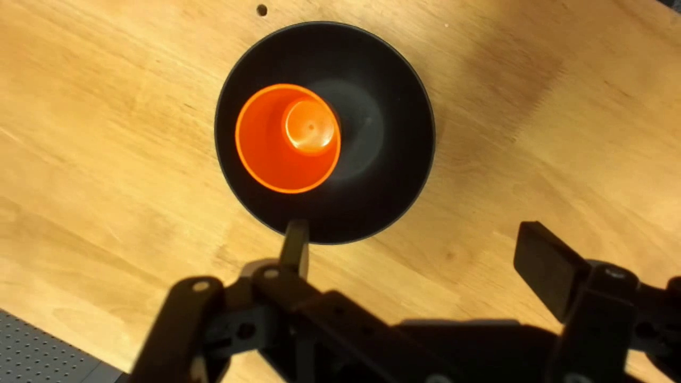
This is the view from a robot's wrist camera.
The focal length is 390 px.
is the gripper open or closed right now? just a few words it's open
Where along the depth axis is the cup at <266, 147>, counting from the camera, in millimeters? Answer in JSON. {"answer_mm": 331}
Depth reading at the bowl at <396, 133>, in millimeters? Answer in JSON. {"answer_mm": 341}
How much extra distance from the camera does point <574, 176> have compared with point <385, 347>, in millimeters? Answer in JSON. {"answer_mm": 268}
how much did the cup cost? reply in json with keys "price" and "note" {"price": null, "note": "can't tell the price from the photo"}
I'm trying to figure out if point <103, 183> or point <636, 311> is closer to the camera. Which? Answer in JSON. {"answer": "point <636, 311>"}
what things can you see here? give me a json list ["orange cup", "black bowl", "wooden table", "black robot gripper"]
